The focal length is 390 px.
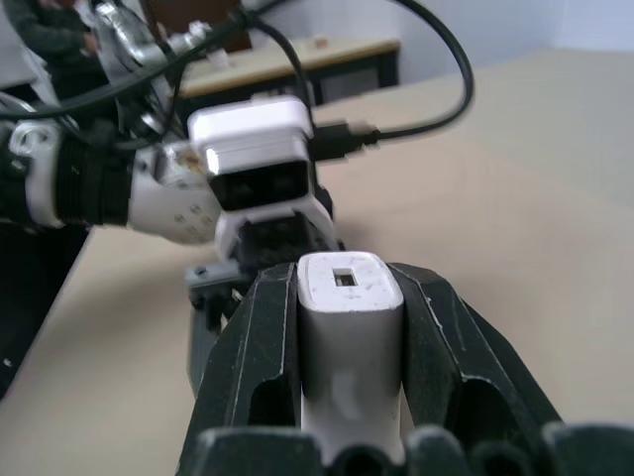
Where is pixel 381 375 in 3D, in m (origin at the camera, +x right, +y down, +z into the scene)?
(0.015, 0.029, 0.081)

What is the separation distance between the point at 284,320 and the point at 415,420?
3.2cm

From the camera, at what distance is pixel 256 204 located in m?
0.187

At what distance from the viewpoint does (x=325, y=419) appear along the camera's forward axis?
0.085 meters

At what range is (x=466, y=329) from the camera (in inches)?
2.58

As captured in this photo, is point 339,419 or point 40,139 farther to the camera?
point 40,139

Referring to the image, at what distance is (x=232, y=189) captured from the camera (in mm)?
166

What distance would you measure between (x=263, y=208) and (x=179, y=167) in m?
0.081

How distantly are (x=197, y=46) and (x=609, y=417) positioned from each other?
0.218 m

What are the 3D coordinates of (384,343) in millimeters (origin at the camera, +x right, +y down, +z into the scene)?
(15, 21, 78)

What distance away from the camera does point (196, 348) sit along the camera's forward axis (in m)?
0.171

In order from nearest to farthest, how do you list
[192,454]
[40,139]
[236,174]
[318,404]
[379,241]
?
[192,454] → [318,404] → [236,174] → [40,139] → [379,241]

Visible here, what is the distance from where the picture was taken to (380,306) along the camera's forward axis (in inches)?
2.98

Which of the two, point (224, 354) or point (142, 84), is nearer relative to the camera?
point (224, 354)

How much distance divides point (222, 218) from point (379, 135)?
0.287 feet

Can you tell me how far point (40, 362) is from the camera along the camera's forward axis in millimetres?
235

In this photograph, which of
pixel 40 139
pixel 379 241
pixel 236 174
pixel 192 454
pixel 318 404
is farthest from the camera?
pixel 379 241

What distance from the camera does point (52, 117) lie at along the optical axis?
182mm

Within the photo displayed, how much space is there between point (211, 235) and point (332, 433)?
0.636 ft

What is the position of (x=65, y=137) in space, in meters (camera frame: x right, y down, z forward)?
(-0.140, -0.057, 0.220)

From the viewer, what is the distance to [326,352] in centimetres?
7.8

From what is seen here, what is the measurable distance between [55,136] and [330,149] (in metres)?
0.156
